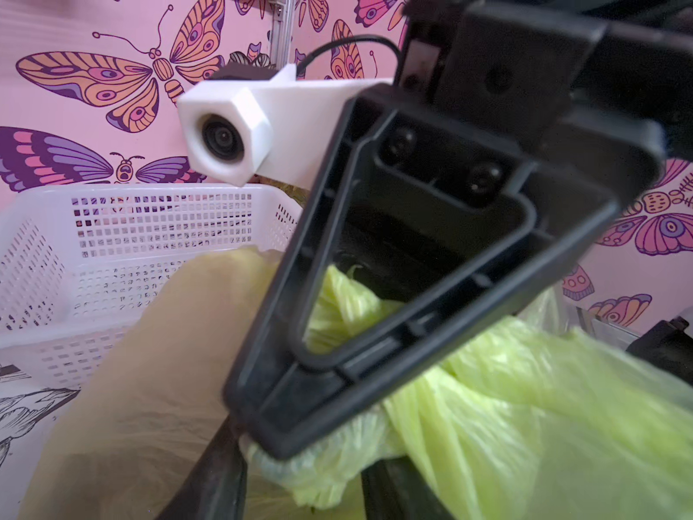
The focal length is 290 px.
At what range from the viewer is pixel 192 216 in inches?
17.13

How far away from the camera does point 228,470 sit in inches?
2.58

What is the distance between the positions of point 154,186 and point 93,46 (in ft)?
0.729

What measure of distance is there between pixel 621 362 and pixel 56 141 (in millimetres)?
615

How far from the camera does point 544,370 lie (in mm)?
71

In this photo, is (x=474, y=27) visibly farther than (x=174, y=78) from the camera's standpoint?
No

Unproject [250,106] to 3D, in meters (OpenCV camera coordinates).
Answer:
(-0.035, -0.051, 0.099)

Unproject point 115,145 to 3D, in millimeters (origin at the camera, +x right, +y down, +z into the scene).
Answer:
(-405, -189, 458)

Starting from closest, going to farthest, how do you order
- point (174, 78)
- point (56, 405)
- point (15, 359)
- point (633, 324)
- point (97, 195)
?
point (15, 359) < point (56, 405) < point (97, 195) < point (174, 78) < point (633, 324)

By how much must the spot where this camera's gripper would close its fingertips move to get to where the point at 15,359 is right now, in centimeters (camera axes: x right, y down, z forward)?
(-24.6, 2.5, 10.0)

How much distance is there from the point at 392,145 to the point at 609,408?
0.071 meters

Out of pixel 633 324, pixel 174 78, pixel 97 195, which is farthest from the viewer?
pixel 633 324

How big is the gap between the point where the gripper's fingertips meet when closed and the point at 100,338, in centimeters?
22.2

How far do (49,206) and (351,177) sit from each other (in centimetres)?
45.2

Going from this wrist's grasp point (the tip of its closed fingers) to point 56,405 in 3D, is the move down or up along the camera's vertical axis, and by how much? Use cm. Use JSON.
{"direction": "down", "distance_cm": 7.7}

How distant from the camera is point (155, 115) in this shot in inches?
19.73

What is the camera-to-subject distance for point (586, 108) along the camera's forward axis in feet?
0.225

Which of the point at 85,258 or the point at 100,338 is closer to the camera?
the point at 100,338

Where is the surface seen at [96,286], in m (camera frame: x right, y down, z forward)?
(-0.335, 0.033, 0.349)

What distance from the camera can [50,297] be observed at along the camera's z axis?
0.973ft

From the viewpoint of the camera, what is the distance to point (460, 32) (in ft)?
0.232

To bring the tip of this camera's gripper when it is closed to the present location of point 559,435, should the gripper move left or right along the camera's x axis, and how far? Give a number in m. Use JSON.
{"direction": "right", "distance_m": 0.058}

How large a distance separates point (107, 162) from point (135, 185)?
0.153 meters

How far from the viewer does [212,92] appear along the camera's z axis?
0.325 ft

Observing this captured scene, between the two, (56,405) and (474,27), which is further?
(56,405)

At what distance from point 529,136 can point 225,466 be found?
0.322 feet

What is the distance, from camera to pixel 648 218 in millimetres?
538
